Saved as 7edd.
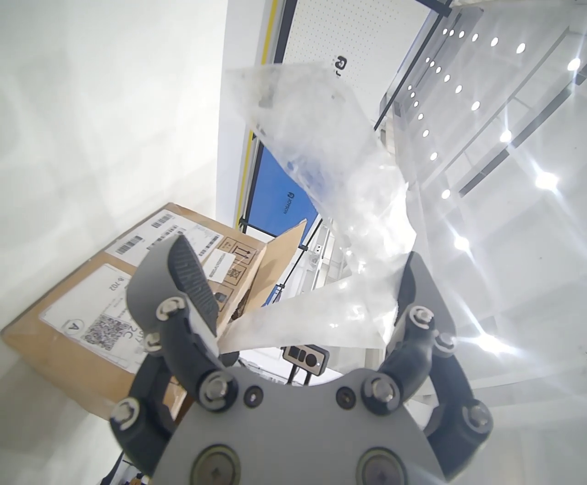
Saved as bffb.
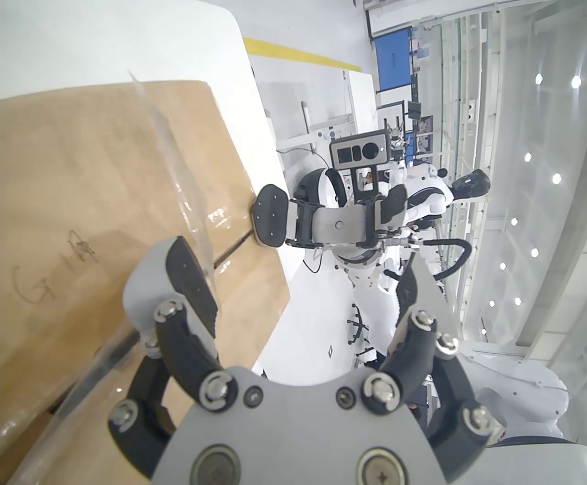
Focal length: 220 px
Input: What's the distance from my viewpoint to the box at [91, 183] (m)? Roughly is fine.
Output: Somewhere near 0.1 metres.
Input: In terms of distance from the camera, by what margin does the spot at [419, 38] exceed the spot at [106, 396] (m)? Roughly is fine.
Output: by 4.5 metres
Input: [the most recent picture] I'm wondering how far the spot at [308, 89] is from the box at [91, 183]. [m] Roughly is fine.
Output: I'd say 2.7 metres.
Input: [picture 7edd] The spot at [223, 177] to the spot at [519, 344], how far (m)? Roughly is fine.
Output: Looks like 5.1 metres.
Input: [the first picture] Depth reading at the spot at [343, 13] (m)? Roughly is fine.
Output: Somewhere near 1.5 metres.
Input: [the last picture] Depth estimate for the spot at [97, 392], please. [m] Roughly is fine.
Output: About 0.1 metres from the camera.
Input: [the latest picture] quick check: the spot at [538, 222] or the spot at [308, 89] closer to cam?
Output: The spot at [308, 89] is the nearer one.
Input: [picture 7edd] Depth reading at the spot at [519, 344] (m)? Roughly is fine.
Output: It's 3.3 metres away.
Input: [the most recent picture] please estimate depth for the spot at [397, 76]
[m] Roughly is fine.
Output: I'd say 5.0 metres.
